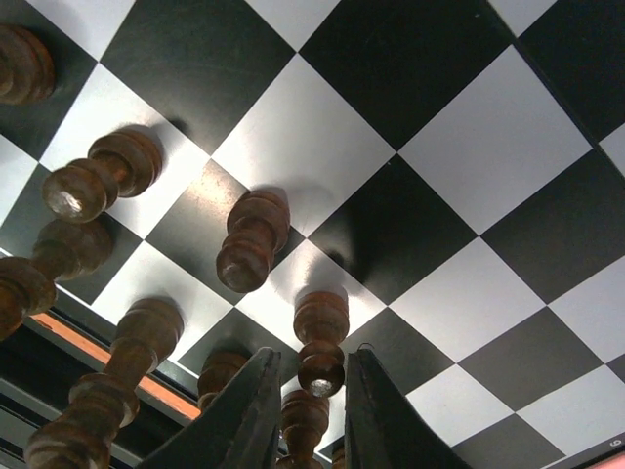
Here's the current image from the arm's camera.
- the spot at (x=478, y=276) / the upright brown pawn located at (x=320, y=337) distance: 46 mm.
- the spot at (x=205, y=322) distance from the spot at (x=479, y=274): 80 mm.
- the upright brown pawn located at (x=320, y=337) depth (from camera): 98 mm.
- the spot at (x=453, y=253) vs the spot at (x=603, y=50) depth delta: 23 mm.
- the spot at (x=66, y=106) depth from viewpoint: 90 mm.
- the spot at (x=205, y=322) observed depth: 116 mm.
